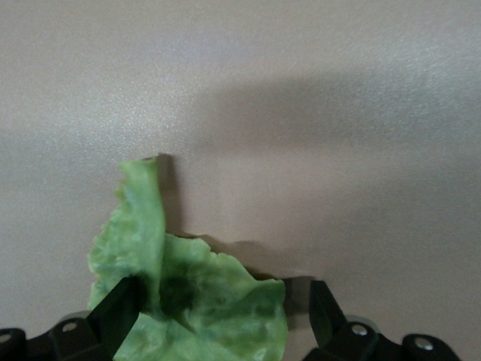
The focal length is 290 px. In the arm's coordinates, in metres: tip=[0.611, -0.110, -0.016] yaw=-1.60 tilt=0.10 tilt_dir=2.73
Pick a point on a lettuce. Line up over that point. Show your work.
Lettuce: pixel (188, 289)
Going straight down, the gripper lands at: (224, 293)
Error right in the image: about -0.015 m
Error up in the image: about 0.015 m
Image right, in the arm's axes = (cos(yaw), sin(yaw)) = (cos(-1.60), sin(-1.60)) = (-0.029, -1.000)
Image up, in the arm's axes = (-sin(yaw), cos(yaw)) = (1.000, -0.029)
Move = error right * image right + error up * image up = -0.015 * (-0.029, -1.000) + 0.015 * (1.000, -0.029) = (0.015, 0.015) m
Goal = tip + move = (0.611, -0.110) + (0.015, 0.015) = (0.626, -0.095) m
Length of the move = sqrt(0.015^2 + 0.015^2) = 0.021 m
Lined up before moving (within 0.02 m)? 0.021 >= 0.02, so no
